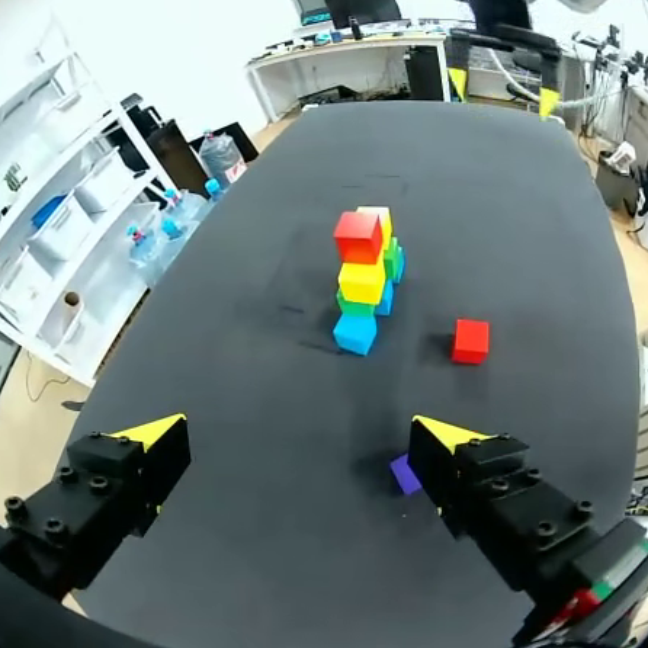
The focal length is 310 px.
[request] Tell me how far into the scene the small red plastic cube at 472,334 sits, measured from the camera. Measure in millimetres. Just the number.
[reply] 235
[request] Do you know how wide the blue cube at 356,331 is? Measure in millimetres. Just the number.
[reply] 40
